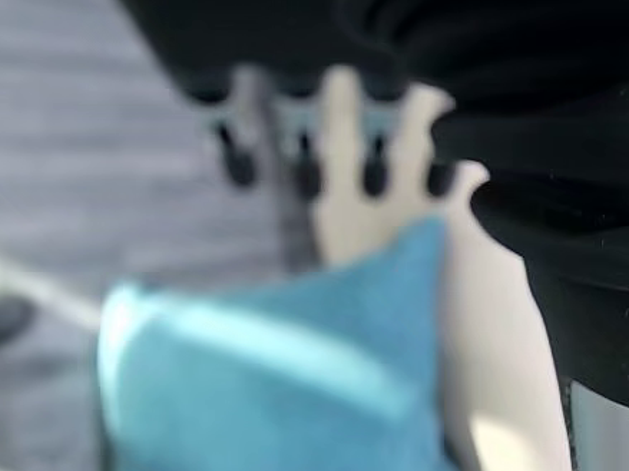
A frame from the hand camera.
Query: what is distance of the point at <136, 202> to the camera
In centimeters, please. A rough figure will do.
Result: ~61 cm.
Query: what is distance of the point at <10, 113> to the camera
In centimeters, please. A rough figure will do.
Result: ~59 cm.
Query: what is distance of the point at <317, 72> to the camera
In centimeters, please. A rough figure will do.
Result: ~10 cm.
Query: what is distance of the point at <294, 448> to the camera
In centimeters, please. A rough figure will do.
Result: ~37 cm.
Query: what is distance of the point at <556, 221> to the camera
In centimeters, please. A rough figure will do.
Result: ~7 cm.
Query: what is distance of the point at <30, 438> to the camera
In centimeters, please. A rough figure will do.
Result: ~47 cm.
